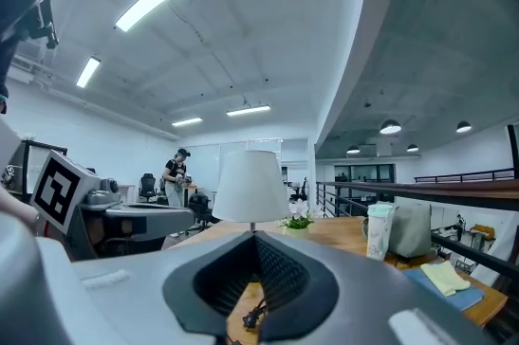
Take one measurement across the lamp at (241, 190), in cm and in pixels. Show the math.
Physical span: about 16.7 cm
Edge pixels: (217, 192), (285, 188)
Span in the image = sqrt((285 - 217)^2 + (192 - 188)^2) = 68 px
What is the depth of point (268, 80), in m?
3.41
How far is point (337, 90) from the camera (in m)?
1.58
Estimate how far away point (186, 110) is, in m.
4.82
